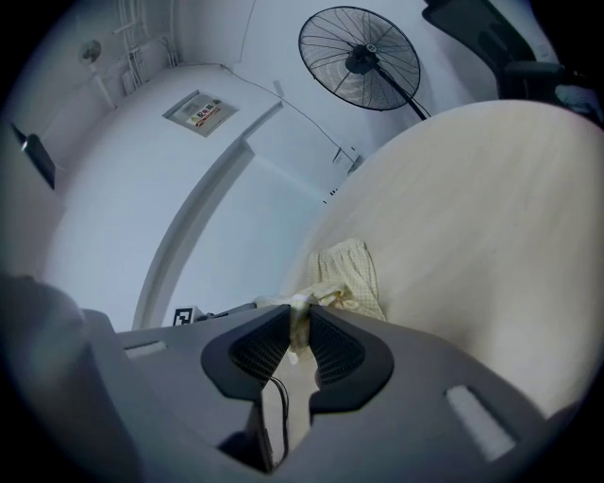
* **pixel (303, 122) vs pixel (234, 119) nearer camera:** Pixel (234, 119).
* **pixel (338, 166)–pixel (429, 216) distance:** 128.4 centimetres.
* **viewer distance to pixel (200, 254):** 83.0 centimetres.
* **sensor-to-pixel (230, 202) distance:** 95.9 centimetres.
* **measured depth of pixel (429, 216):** 19.0 centimetres.
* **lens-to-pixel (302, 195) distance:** 120.4 centimetres.
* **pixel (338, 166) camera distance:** 128.9 centimetres.
